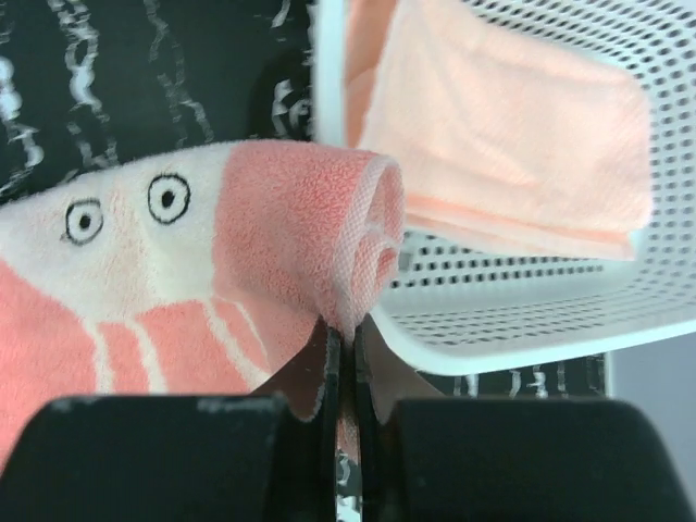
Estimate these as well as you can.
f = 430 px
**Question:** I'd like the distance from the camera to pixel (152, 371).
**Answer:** Roughly 16.4 cm from the viewpoint.

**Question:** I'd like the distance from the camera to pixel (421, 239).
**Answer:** Roughly 28.8 cm from the viewpoint.

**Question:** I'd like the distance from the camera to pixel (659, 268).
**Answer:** Roughly 35.6 cm from the viewpoint.

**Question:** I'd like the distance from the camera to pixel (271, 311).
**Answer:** Roughly 14.2 cm from the viewpoint.

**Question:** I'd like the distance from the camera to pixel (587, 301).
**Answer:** Roughly 32.4 cm from the viewpoint.

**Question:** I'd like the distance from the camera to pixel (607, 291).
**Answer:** Roughly 35.0 cm from the viewpoint.

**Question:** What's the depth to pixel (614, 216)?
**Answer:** 31.4 cm or so.

